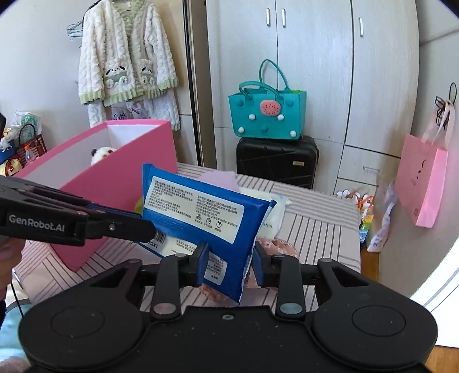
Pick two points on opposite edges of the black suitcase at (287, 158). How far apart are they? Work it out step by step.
True size ≈ 34.6 cm
Opposite edges: (237, 148), (317, 164)
Size in pixels = √((317 − 237)² + (164 − 148)²) = 82 px
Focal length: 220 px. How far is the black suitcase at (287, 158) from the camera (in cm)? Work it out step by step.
Distance = focal length × true size / size in pixels = 220 × 34.6 / 82 = 92.8 cm
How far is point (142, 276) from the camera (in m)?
0.08
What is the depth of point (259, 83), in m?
0.65
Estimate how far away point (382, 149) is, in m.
0.82
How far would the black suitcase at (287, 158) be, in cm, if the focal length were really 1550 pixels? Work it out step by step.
Distance = focal length × true size / size in pixels = 1550 × 34.6 / 82 = 654.0 cm
